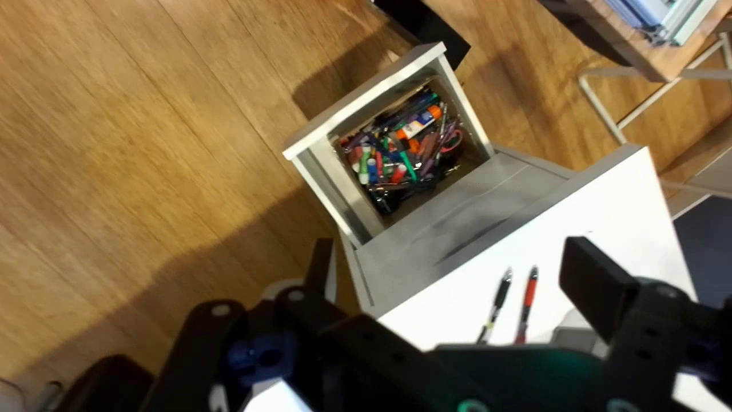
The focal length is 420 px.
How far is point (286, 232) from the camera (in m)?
1.27
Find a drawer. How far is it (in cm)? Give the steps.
Location: (420, 67)
Endpoints: (318, 197), (465, 96)
Apparent span = √((465 - 318)² + (197 - 96)²) = 178 px
Real span ≈ 32.8 cm
Distance = focal length · real span / apparent span = 420 · 32.8 / 178 = 77.4 cm
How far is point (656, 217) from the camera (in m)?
0.57
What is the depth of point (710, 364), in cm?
11.3
